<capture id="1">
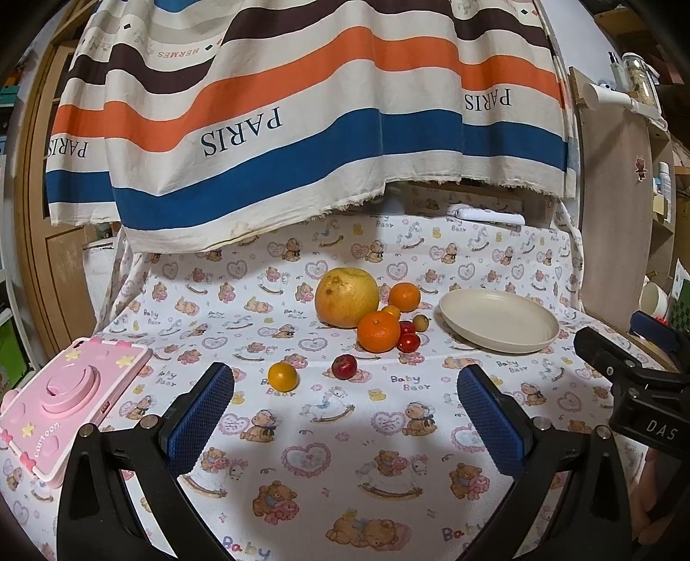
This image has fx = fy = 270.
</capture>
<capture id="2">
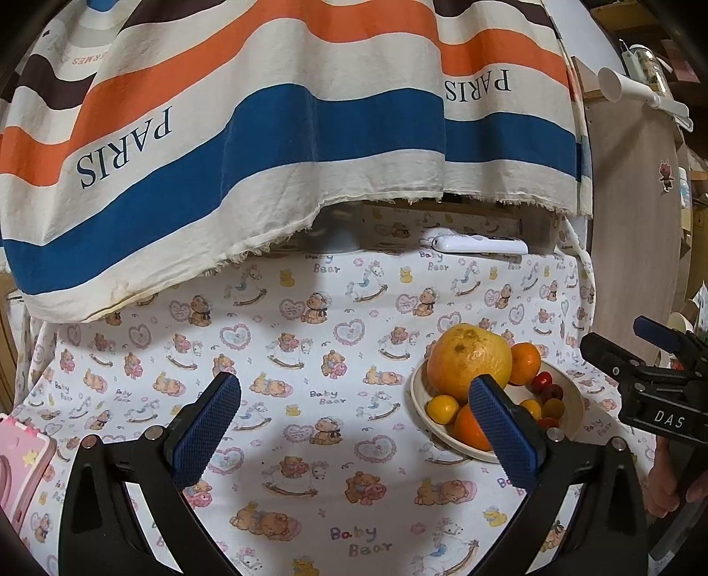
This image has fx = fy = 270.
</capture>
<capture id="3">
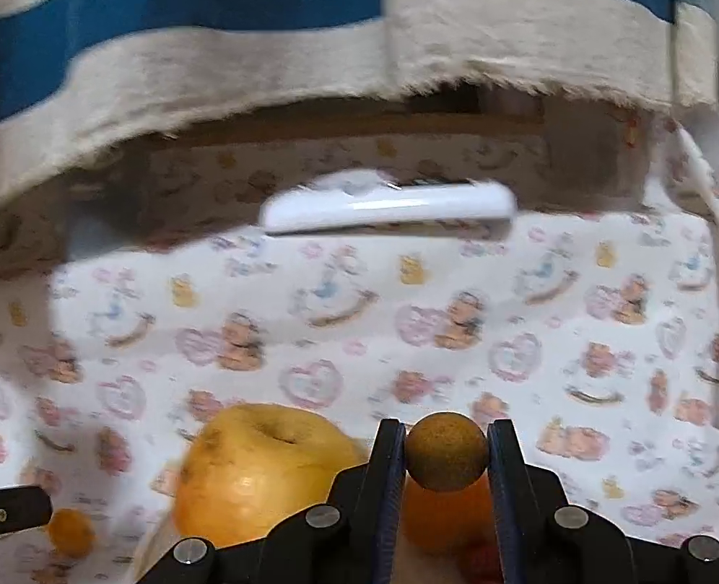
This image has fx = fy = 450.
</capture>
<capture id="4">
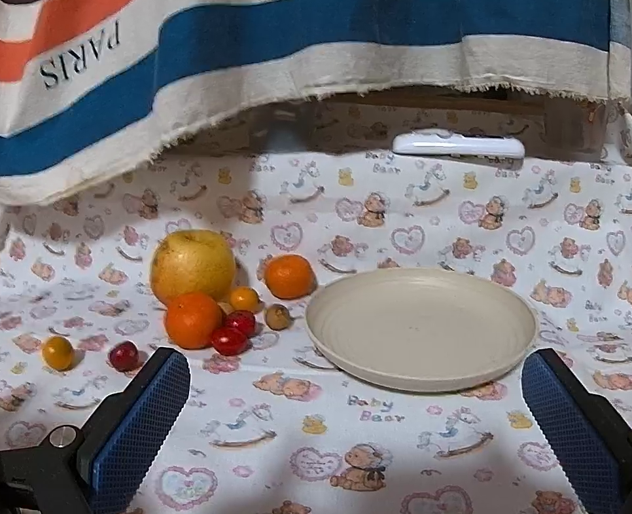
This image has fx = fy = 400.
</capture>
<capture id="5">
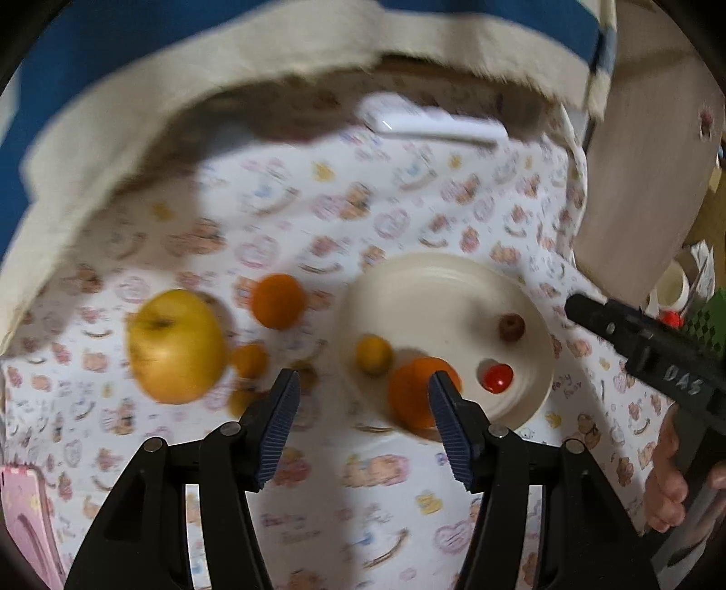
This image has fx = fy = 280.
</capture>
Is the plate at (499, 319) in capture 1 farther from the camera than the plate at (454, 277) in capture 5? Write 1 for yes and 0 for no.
1

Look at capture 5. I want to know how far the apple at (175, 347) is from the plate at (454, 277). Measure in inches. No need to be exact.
10

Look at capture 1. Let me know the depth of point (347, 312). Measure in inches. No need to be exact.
13

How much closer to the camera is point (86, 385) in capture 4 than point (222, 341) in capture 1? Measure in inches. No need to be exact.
2

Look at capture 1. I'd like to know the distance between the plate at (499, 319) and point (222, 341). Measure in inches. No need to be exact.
16

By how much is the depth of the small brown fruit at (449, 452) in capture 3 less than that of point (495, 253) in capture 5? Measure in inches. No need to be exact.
9

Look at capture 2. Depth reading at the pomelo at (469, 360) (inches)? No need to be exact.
9

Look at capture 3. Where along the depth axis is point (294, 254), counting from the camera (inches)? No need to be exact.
10

